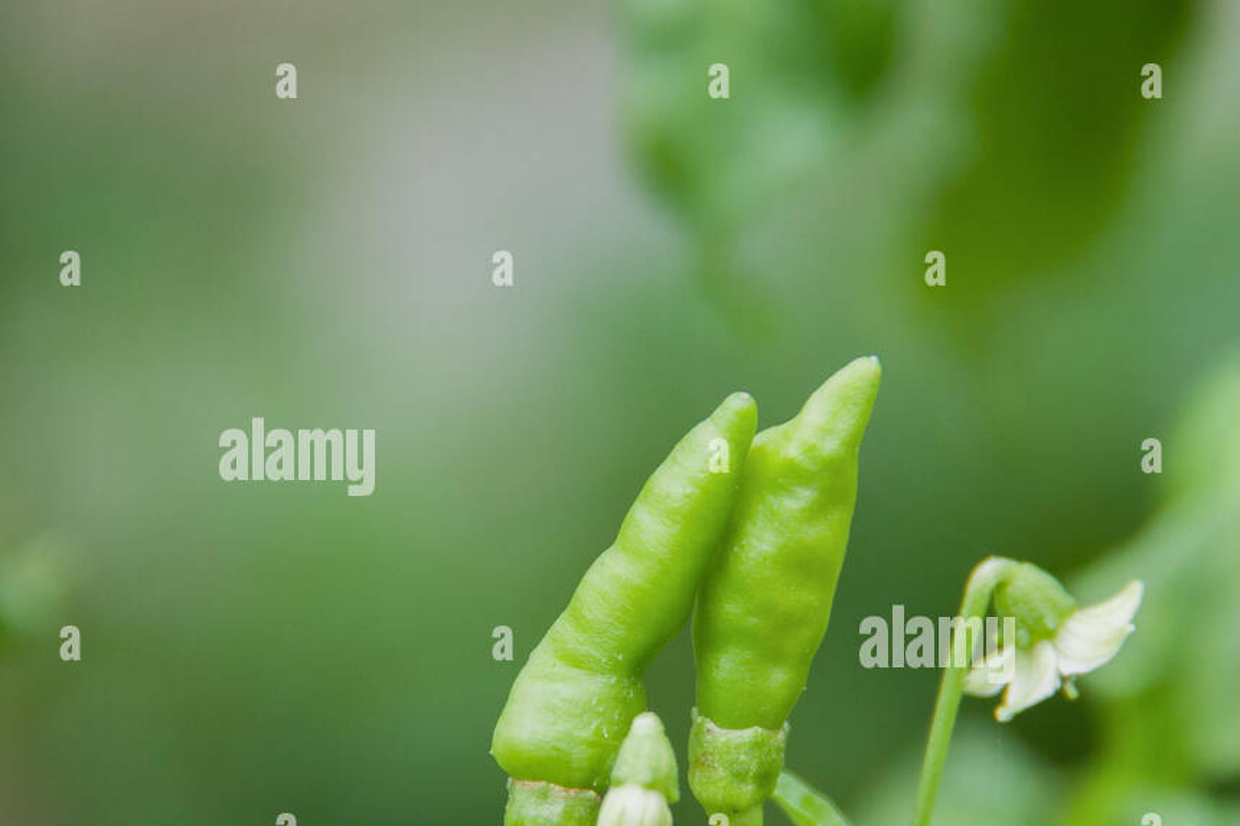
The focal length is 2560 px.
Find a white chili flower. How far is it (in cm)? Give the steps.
Pixel: (1050, 640)
Edges: (968, 694), (1142, 583)
Span in pixels = √((1142 - 968)² + (694 - 583)²) = 206 px
Real span ≈ 1.4 cm
Depth = focal length · real span / span in pixels = 2560 · 1.4 / 206 = 17.4 cm
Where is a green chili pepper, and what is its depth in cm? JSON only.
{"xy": [769, 647], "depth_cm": 16.4}
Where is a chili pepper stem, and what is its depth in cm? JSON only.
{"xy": [939, 744], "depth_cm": 17.0}
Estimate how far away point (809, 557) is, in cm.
16.3
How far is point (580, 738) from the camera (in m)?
0.16
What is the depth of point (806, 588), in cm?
16.3
